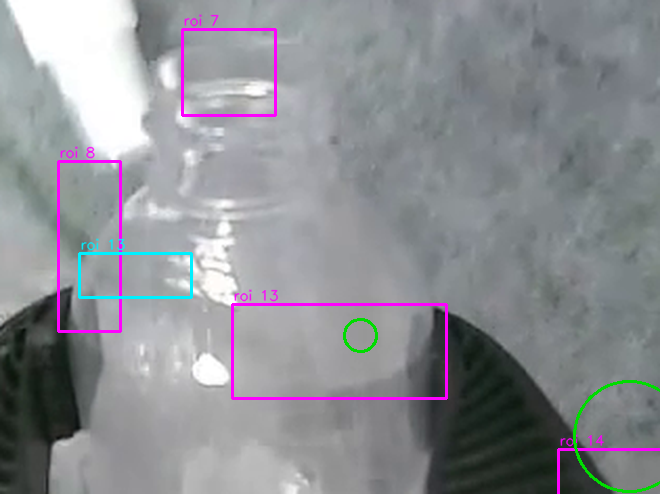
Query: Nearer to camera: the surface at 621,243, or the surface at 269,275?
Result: The surface at 269,275.
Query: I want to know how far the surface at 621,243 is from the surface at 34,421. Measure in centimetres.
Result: Straight line: 15.6 centimeters.
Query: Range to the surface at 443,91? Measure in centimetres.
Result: Approximately 21.3 centimeters.
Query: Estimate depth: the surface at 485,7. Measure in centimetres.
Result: About 21.2 centimeters from the camera.
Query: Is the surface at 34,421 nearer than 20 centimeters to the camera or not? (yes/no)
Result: Yes.
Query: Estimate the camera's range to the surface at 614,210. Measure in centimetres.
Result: 22.4 centimeters or so.
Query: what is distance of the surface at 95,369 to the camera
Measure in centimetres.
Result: Roughly 11.9 centimeters.
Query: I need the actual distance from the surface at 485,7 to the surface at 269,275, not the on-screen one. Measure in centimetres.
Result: Looks like 11.9 centimeters.
